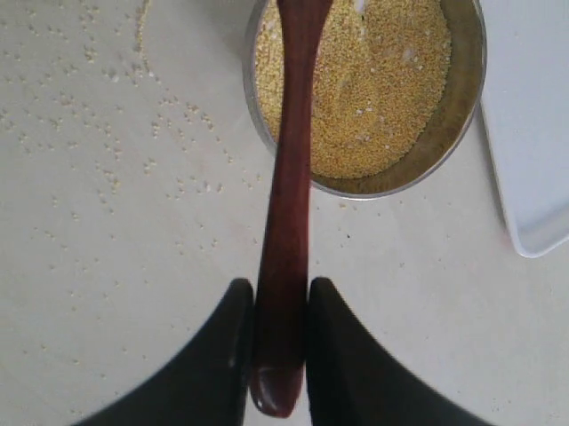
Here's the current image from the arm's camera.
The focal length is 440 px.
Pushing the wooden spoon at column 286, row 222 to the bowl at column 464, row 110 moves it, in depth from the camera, farther
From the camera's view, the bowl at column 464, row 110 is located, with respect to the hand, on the right.
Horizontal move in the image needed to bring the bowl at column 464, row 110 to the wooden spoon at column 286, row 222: left.
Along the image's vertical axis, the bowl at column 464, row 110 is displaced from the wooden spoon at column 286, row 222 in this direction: up.
